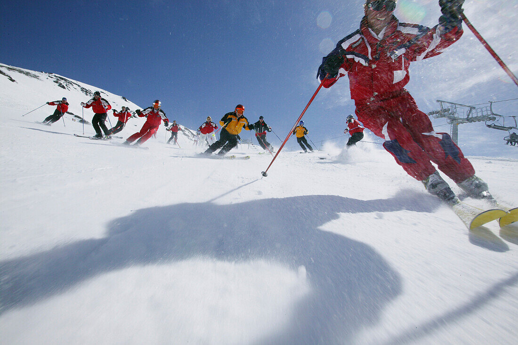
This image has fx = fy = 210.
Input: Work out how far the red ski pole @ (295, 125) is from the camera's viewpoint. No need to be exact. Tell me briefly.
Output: Close to 160cm.
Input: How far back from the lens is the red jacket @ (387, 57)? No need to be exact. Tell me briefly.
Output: Around 133cm.
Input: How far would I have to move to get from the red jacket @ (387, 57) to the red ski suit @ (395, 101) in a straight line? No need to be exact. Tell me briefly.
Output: It comes to 28cm.
